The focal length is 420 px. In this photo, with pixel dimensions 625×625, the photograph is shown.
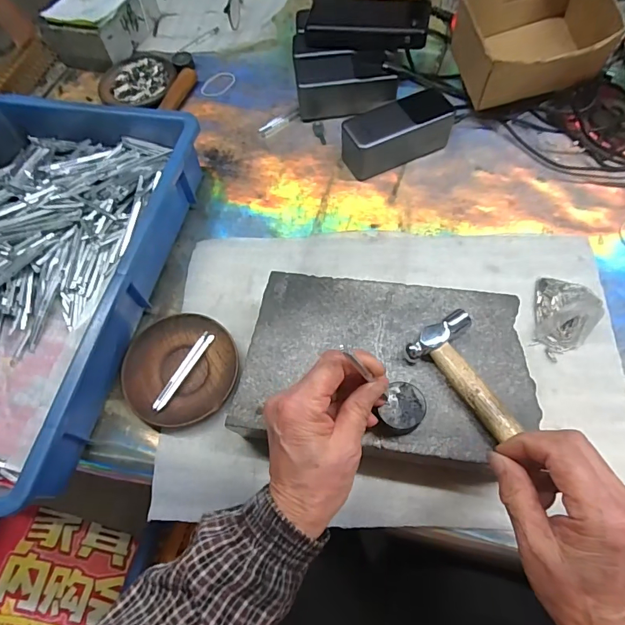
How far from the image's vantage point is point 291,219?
511 millimetres

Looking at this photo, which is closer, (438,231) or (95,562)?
(438,231)

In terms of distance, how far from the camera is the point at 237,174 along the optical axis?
1.805 ft

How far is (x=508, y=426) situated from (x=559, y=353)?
5.67 inches

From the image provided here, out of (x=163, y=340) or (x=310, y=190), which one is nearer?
(x=163, y=340)

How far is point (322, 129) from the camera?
22.47 inches

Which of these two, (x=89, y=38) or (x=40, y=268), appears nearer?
(x=40, y=268)

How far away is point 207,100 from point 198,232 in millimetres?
232

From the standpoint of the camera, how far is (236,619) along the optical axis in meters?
0.227

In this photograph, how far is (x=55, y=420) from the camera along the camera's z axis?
1.111 feet

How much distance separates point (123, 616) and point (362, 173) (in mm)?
487

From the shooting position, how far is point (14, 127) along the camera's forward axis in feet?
1.808

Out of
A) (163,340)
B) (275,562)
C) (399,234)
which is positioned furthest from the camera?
(399,234)

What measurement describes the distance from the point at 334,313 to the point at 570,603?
25.8cm

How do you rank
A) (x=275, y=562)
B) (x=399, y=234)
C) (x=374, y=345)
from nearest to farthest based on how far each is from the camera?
1. (x=275, y=562)
2. (x=374, y=345)
3. (x=399, y=234)

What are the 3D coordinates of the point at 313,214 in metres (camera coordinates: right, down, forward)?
(0.002, -0.115, 0.510)

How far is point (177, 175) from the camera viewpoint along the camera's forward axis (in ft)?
1.529

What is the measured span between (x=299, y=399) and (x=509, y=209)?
37.7cm

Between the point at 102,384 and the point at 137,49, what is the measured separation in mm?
558

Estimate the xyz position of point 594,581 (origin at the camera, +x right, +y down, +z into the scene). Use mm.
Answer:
(149, 142, 210)

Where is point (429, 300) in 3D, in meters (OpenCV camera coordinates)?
(0.106, -0.010, 0.379)

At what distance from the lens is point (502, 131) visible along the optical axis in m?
0.548

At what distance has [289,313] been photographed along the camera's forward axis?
0.384 meters
